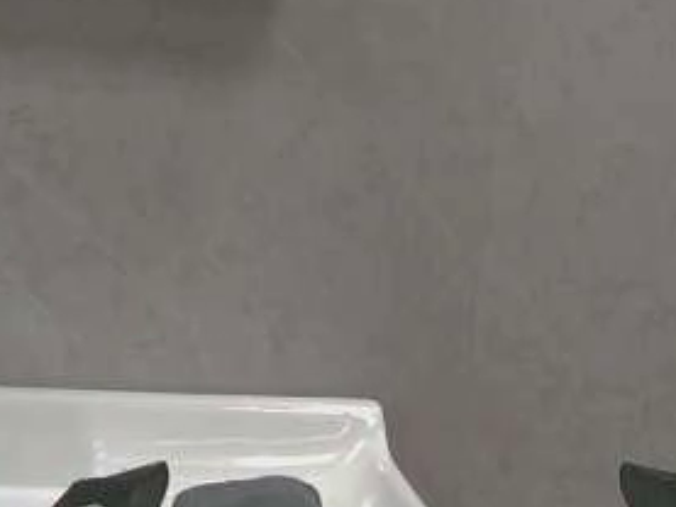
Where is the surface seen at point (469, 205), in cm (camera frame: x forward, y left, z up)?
(77.0, -10.6, 3.8)

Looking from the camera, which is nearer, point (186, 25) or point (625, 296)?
point (186, 25)

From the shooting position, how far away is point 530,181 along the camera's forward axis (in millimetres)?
777

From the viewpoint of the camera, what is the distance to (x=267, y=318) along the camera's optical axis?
0.75 meters

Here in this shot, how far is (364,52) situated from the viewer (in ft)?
2.42

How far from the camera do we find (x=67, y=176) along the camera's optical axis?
2.306 feet

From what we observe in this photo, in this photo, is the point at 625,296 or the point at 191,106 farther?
the point at 625,296

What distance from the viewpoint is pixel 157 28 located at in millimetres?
704

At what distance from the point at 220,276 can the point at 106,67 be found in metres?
0.18

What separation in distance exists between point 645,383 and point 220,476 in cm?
37.5

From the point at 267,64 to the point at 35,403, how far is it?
303 mm

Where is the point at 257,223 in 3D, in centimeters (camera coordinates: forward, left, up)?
(73.6, 6.1, 2.3)

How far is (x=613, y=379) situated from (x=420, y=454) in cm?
17.9

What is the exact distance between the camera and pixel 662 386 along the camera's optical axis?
2.706ft

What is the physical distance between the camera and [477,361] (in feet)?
2.58

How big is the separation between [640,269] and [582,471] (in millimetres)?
181

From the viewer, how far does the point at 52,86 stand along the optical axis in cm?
69.3

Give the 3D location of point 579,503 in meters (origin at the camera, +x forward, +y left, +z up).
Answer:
(0.823, -0.209, -0.217)

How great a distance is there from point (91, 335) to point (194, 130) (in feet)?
0.56

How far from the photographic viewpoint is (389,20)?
29.06 inches
